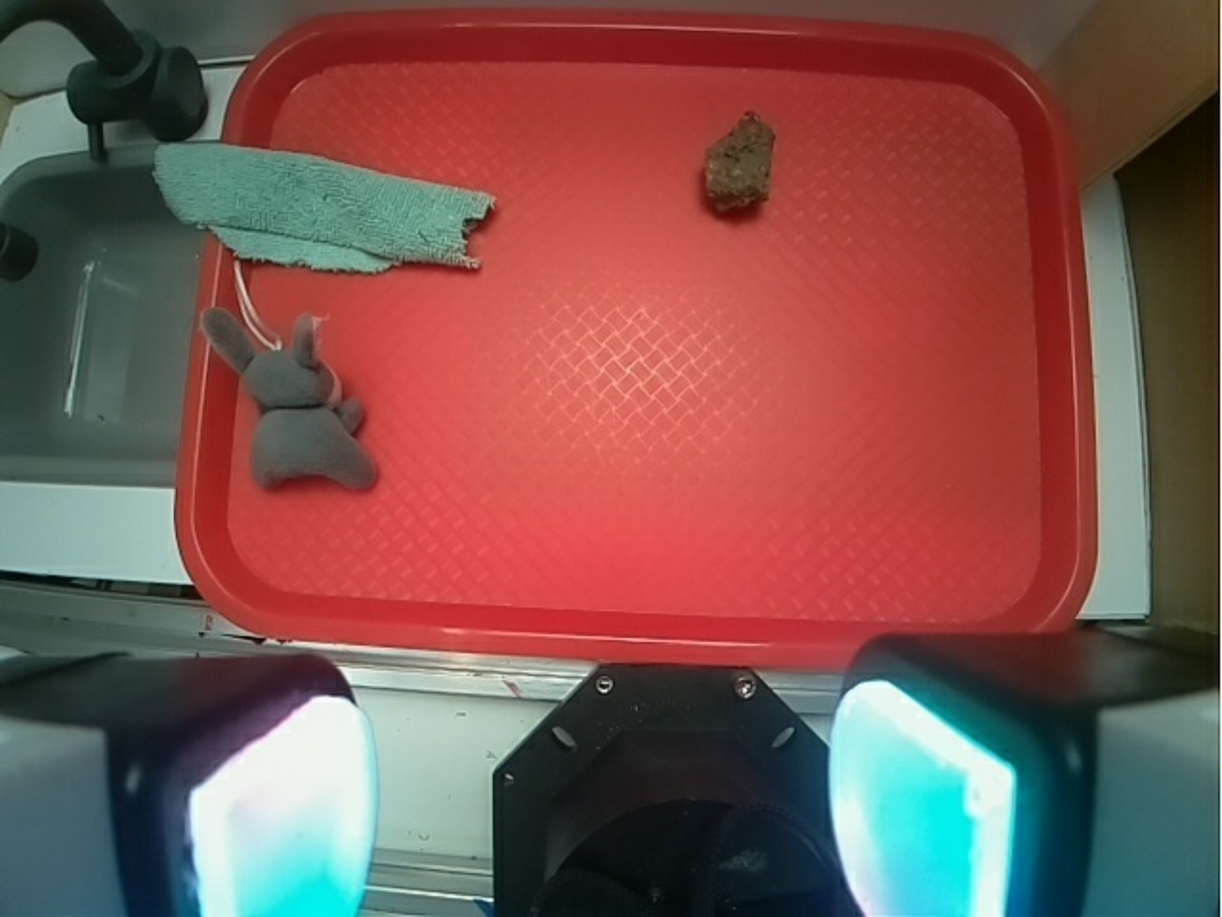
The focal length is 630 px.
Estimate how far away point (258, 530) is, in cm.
29.1
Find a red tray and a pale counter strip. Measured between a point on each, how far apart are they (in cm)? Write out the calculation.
Red tray: at (631, 619), depth ≈ 27.5 cm
Pale counter strip: at (480, 677), depth ≈ 28.2 cm
Offset in the image plane ≈ 7.3 cm
Depth offset = 28.2 − 27.5 = 0.7 cm
Straight-line distance = √(offset in the image plane² + depth offset²) = √(7.3² + 0.7²) = 7.3 cm
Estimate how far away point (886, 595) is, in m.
0.27
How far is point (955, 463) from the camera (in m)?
0.28
